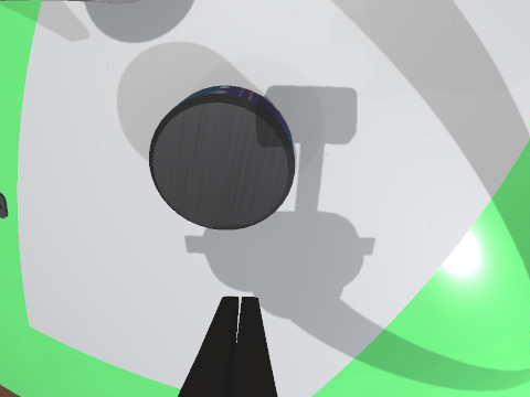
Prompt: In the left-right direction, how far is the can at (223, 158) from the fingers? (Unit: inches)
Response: I'd say 0.5in to the left.

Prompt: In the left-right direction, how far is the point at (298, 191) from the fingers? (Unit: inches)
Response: I'd say 1.3in to the right.

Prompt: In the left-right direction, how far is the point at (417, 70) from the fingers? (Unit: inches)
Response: I'd say 4.1in to the right.

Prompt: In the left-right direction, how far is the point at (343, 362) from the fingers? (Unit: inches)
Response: I'd say 3.7in to the right.

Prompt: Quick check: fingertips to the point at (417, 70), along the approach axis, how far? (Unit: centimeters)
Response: The point at (417, 70): 10.8cm.

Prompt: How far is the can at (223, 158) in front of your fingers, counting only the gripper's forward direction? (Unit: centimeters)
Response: Roughly 7.6cm.

